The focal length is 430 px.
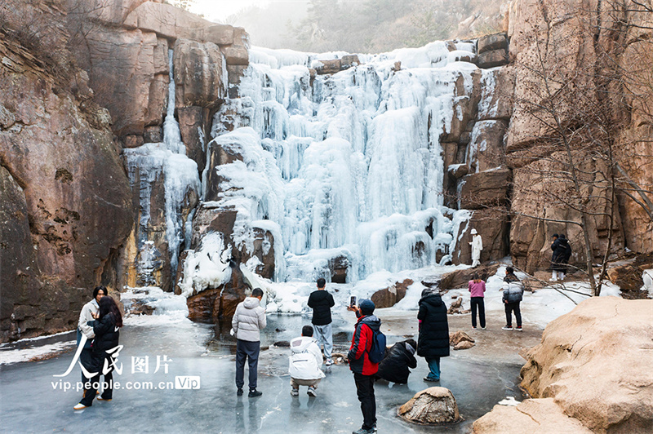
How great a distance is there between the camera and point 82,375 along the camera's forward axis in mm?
5211

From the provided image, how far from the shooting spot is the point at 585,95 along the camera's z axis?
9109 millimetres

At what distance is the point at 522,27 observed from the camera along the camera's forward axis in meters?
20.1

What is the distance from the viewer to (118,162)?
14.4m

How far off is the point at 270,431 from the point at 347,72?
22.8m

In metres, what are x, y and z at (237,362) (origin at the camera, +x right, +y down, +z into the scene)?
(-1.19, 1.95, 5.71)

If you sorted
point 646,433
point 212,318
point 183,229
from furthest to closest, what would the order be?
point 183,229, point 212,318, point 646,433

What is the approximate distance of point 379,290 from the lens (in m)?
15.7

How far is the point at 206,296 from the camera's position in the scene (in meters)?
13.5

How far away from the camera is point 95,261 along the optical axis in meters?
12.7

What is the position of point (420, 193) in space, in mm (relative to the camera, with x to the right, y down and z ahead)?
(4728, -1167, 21453)

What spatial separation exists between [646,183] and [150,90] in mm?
19871

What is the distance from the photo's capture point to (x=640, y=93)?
11.8 meters

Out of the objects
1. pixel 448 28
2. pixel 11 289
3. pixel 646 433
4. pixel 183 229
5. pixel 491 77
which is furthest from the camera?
pixel 448 28

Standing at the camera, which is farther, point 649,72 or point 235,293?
point 235,293

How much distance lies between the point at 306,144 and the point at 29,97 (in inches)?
503

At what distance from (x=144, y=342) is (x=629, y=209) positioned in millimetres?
15865

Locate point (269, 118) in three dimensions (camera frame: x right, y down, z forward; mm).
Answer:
(-2932, -5083, 22109)

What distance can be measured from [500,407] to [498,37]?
23035 mm

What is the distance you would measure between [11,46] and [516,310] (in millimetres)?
14147

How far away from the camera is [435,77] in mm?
23141

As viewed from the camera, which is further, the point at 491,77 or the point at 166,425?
the point at 491,77
